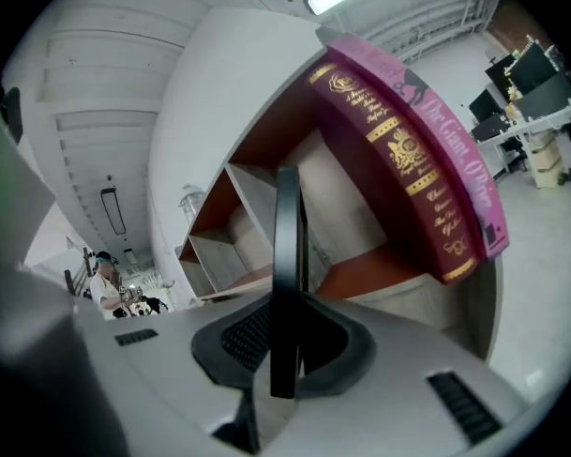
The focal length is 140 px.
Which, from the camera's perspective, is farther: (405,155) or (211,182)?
(211,182)

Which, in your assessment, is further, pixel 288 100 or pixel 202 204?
pixel 202 204

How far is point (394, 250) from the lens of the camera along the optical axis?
0.618ft

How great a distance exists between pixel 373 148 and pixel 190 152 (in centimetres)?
73.1

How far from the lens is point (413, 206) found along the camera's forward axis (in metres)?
0.083

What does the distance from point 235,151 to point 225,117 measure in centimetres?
30.5

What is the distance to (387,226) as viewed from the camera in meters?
0.189

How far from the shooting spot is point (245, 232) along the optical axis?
438 millimetres

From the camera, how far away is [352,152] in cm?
14.1

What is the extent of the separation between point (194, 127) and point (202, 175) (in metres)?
0.248

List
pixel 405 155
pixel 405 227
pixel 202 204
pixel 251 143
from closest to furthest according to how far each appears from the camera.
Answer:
pixel 405 155 → pixel 405 227 → pixel 251 143 → pixel 202 204

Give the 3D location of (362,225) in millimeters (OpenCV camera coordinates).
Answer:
(145, -5, 246)

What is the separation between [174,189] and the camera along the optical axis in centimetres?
74.2

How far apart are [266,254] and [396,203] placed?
35.1cm

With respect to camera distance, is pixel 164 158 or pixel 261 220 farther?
pixel 164 158

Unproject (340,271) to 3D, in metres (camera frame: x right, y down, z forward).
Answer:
(0.101, 0.079, 0.243)

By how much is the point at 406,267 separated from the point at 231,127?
20.64 inches

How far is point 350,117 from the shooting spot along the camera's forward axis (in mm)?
86

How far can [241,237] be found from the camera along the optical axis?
455mm

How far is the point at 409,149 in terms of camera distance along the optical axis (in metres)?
0.071

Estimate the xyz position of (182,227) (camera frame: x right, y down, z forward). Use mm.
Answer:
(-660, -2, 786)

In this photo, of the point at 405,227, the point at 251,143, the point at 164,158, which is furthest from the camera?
the point at 164,158

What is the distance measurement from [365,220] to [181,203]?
53.3 centimetres
